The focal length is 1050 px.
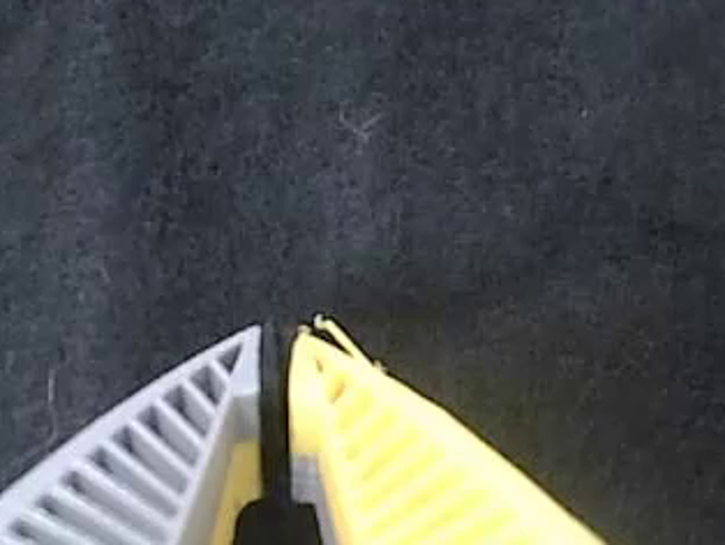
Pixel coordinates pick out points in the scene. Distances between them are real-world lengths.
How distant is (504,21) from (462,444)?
60 mm

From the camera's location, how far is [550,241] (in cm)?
13.5

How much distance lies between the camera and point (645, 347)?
13.5 centimetres

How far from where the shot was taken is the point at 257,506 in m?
0.131

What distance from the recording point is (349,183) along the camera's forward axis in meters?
0.136

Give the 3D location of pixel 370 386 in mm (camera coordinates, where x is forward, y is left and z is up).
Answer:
(116, -1, -12)

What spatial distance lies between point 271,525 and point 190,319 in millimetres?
27

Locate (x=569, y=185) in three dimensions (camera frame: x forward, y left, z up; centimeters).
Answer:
(13.6, -2.7, 1.1)

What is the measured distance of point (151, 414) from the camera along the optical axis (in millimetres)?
113

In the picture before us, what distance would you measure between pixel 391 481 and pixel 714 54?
73 millimetres

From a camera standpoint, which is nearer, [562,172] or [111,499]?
[111,499]

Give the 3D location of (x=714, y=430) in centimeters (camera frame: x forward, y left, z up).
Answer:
(13.4, -4.4, -1.9)

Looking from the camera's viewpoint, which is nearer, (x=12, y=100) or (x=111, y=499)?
(x=111, y=499)

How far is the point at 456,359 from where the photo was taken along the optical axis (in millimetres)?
134

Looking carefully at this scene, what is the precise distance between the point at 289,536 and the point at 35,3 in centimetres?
7.6

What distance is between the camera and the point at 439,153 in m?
0.136

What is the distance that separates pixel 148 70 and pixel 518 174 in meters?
0.050

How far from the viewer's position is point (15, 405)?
5.21 inches

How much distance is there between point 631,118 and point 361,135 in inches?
1.38

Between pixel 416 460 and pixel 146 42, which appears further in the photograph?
pixel 146 42

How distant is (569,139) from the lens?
13.6 cm
